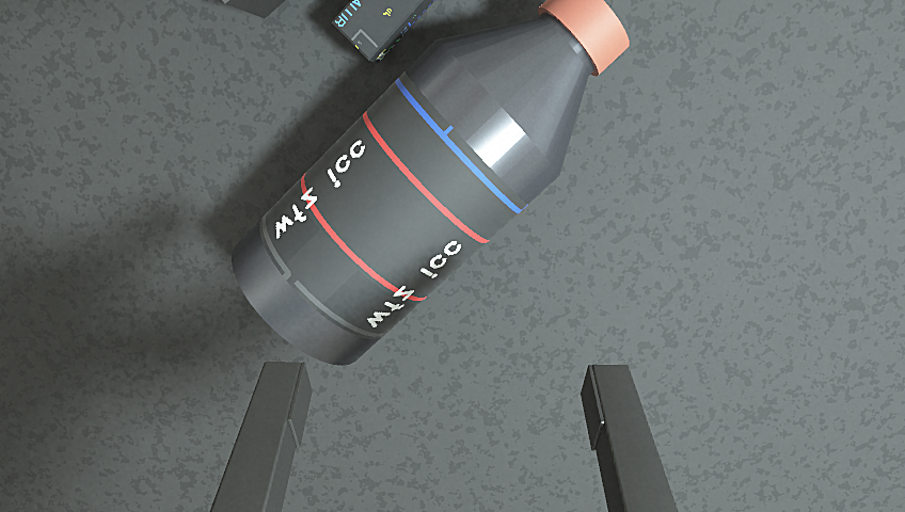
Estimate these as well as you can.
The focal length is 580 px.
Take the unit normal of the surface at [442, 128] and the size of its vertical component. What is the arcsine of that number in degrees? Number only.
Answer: 70
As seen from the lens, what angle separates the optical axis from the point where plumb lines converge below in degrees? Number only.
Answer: 16
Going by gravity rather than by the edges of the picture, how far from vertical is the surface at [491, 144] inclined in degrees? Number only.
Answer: 83
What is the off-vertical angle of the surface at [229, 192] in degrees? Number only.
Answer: 90
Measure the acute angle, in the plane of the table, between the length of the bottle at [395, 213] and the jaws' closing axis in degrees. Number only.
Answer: 44
